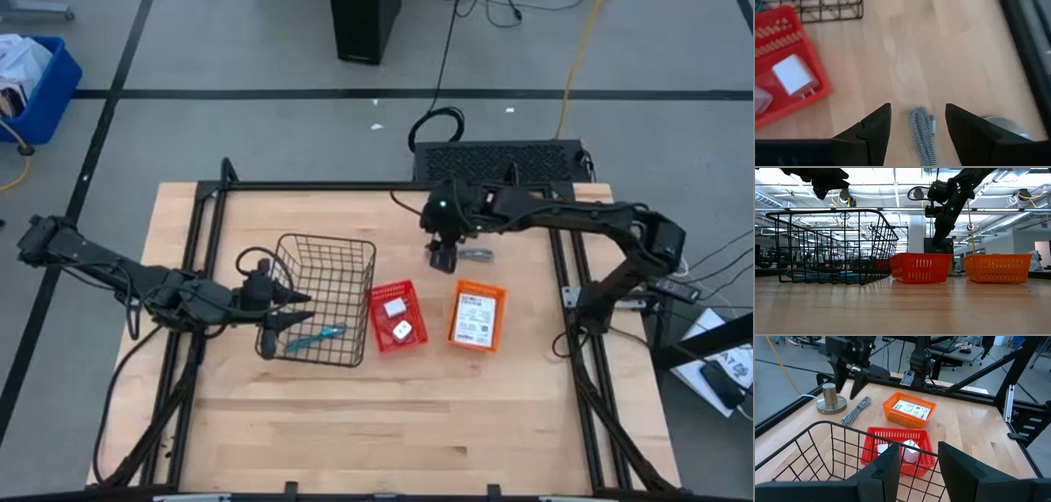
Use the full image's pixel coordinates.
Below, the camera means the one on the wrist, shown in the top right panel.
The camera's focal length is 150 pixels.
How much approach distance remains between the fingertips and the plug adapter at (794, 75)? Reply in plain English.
Depth-wise, along the approach, the plug adapter at (794, 75) lies in front of the fingers by 0.080 m.
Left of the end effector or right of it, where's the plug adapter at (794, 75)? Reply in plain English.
For alignment with the plug adapter at (794, 75), the direction of travel is left.
